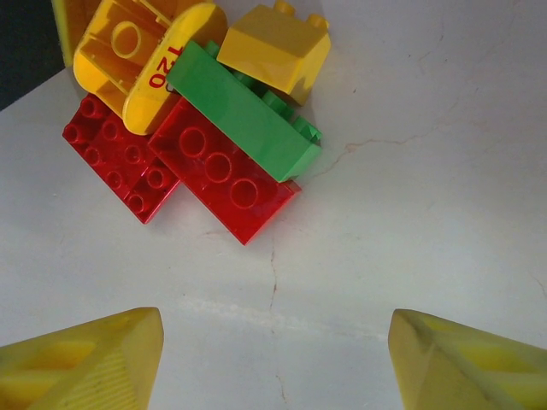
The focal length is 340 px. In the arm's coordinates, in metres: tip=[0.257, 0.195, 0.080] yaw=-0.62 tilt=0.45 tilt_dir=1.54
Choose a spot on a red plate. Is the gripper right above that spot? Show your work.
Red plate: at (226, 175)
Where the gripper would land: (313, 262)
Gap right in the image ≈ -0.034 m
Gap up in the image ≈ 0.041 m
Image right, in the arm's axes = (cos(yaw), sin(yaw)) = (cos(-0.62), sin(-0.62)) = (0.814, -0.581)
Image up, in the arm's axes = (-sin(yaw), cos(yaw)) = (0.581, 0.814)
Move = gap right × image right + gap up × image up = -0.034 × (0.814, -0.581) + 0.041 × (0.581, 0.814) = (-0.004, 0.053) m
New position = tip + move = (0.257, 0.195) + (-0.004, 0.053) = (0.253, 0.248) m
Length of the move = √((-0.004)² + 0.053²) = 0.053 m
Lined up (within 0.02 m)? 0.053 ≥ 0.02, so no
